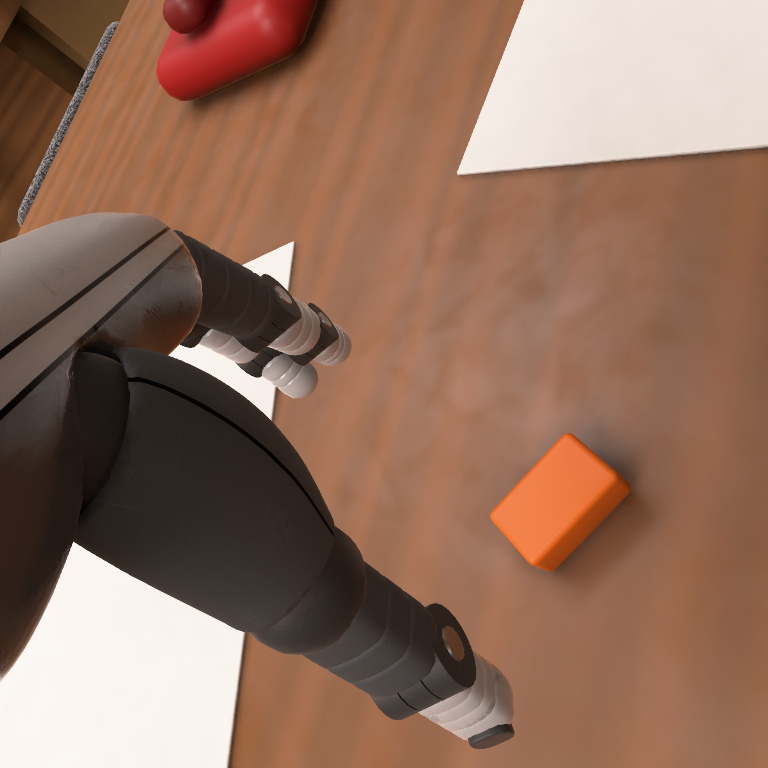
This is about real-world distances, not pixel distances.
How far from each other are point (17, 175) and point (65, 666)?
1.875 m

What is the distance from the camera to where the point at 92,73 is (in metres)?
1.336

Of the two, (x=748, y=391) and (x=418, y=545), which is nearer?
(x=748, y=391)

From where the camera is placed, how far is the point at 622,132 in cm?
32.5

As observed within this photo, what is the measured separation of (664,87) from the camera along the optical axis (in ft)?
1.050

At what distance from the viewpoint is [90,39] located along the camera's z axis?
2037mm

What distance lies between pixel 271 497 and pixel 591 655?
0.659 feet

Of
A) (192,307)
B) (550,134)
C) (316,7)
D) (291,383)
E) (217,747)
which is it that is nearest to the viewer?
(192,307)

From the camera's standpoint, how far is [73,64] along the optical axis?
85.15 inches

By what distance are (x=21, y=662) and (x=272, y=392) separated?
0.939 feet

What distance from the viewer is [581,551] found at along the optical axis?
0.260 metres

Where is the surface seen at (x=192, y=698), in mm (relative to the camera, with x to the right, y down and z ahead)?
(-107, 176, 352)

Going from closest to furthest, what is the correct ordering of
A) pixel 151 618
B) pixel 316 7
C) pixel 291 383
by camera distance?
pixel 291 383 < pixel 151 618 < pixel 316 7

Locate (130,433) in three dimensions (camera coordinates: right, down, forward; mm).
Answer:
(-32, 6, 79)

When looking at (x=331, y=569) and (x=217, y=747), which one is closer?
(x=331, y=569)

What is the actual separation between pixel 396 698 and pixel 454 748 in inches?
6.65

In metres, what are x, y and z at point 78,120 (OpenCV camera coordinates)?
(-0.448, -0.387, 0.922)

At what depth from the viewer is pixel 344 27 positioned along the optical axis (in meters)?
0.551

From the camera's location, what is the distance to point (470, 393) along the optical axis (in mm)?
323

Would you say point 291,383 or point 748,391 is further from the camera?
point 748,391

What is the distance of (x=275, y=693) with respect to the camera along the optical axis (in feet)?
1.063

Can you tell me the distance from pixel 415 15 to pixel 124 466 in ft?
1.677
